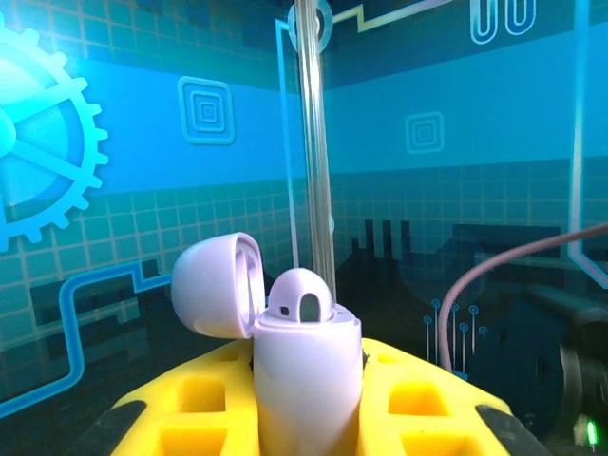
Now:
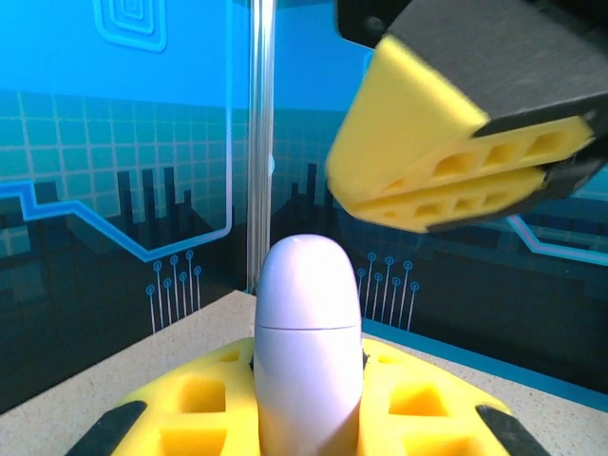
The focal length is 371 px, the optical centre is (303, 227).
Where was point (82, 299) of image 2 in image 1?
[178, 357]
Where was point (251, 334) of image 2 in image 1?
hidden
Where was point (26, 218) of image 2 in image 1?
[136, 291]
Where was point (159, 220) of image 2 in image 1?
hidden
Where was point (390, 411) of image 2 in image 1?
on the gripper
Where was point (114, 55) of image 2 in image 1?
[196, 153]
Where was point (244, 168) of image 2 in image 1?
[307, 230]
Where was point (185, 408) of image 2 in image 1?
on the gripper
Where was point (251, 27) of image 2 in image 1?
[303, 108]
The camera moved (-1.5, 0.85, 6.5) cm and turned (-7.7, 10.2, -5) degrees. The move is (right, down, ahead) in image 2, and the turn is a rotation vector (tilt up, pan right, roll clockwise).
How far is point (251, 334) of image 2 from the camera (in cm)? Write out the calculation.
Match in image 1: hidden, so can't triangulate
Depth by eye ≈ 68.1 cm
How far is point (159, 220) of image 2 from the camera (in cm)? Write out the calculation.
Match in image 1: hidden, so can't triangulate
Depth by eye ≈ 63.8 cm
